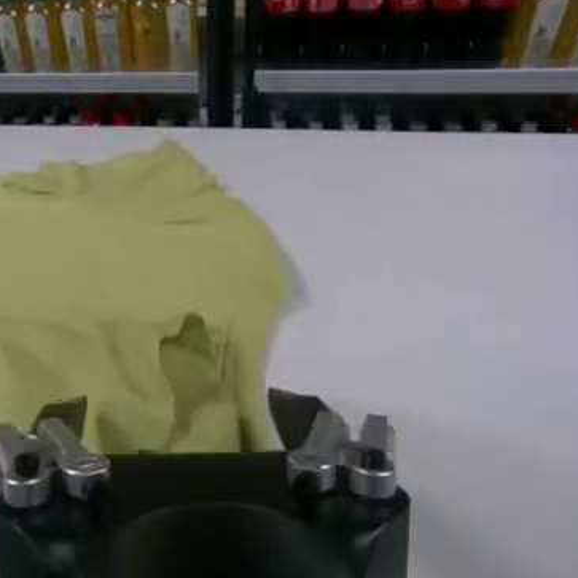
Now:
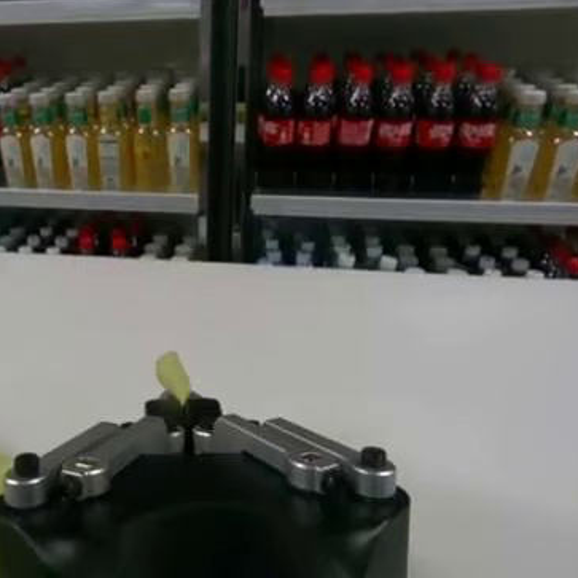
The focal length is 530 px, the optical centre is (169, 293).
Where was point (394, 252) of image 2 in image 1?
[405, 129]
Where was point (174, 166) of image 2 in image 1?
[174, 42]
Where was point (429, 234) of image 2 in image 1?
[443, 109]
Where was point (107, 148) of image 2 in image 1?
[105, 25]
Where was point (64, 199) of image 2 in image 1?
[64, 83]
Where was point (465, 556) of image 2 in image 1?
[397, 363]
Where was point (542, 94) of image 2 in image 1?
out of view
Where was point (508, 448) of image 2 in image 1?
[460, 281]
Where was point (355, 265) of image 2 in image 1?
hidden
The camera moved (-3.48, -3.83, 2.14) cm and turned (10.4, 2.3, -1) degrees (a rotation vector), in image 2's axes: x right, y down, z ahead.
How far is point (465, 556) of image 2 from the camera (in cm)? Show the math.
In image 1: (397, 363)
Lens distortion: small
Without the rotation = (397, 363) rotated by (-10.4, -2.3, 1) degrees = (379, 466)
Disparity in y = 466 − 556 = -90 px
Pixels from centre = 466 − 293 = 173 px
Depth = (focal length × move down − pixels from centre × move ahead) / disparity = (530 × (-3.83) − 173 × 2.14) / (-90) = (-2029.9 − 370.22) / (-90) = -2400.12 / (-90) = 26.7 cm
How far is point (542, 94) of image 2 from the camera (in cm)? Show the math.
In image 1: out of view, so can't triangulate
Depth by eye ≈ 90.9 cm
